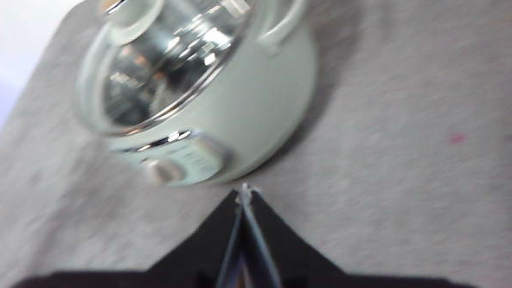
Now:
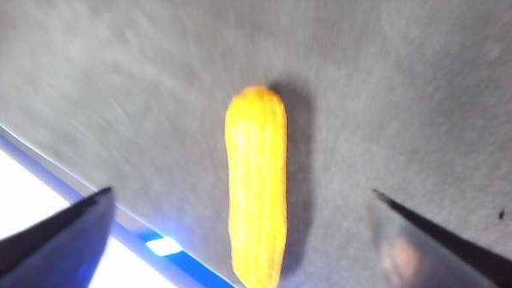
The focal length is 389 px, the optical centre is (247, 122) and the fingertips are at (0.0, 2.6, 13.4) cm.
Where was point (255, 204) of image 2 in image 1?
out of view
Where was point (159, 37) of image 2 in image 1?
[148, 246]
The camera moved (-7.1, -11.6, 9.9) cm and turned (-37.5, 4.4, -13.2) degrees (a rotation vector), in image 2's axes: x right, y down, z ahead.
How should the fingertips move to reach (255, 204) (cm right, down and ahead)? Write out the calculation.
Same point in image 1: out of view, so can't triangulate
Depth by eye ~ 25.3 cm
Right of the camera = (x - centre x) * depth / focal length = (255 - 247) * 25.3 / 389 = 0.5 cm
Down from the camera = (y - centre y) * depth / focal length = (204 - 122) * 25.3 / 389 = 5.3 cm
From the fingertips = (right, down, depth) - fingertips = (0.5, 5.3, 25.3) - (0.0, 2.6, 13.4) = (0.5, 2.7, 11.9) cm
Between the fingers? no
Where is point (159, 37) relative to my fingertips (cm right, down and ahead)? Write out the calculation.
Same point in image 1: (148, 246)
Lens distortion: small
Without the rotation = (148, 246) rotated by (37.5, -4.4, 13.2) degrees = (115, -48)
Parallax in y = -48 - 37 = -85 px
Pixels from centre = -48 - 122 = -170 px
Depth = (focal length * move down - pixels from centre * move ahead) / parallax = (389 * (-11.6) - (-170) * 9.9) / (-85) = (-4512.4 - (-1683)) / (-85) = -2829.4 / (-85) = 33.3 cm
Right of the camera = (x - centre x) * depth / focal length = (159 - 247) * 33.3 / 389 = -7.5 cm
Down from the camera = (y - centre y) * depth / focal length = (37 - 122) * 33.3 / 389 = -7.3 cm
From the fingertips = (right, down, depth) - fingertips = (-7.5, -7.3, 33.3) - (0.0, 2.6, 13.4) = (-7.5, -9.9, 19.9) cm
Between the fingers? no
